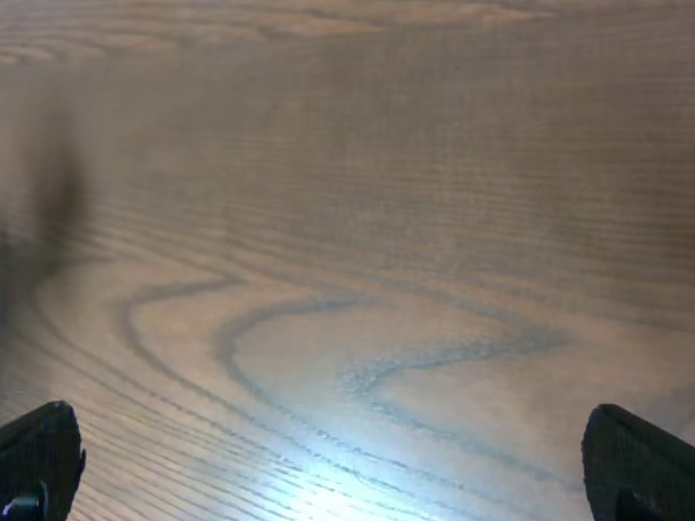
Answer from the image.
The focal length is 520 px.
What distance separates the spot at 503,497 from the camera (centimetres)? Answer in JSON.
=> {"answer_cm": 24.6}
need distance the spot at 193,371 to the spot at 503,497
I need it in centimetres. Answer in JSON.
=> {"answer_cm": 19.6}
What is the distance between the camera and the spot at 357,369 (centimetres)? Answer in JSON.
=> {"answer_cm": 28.9}
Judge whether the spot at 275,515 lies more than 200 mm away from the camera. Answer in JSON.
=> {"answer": true}
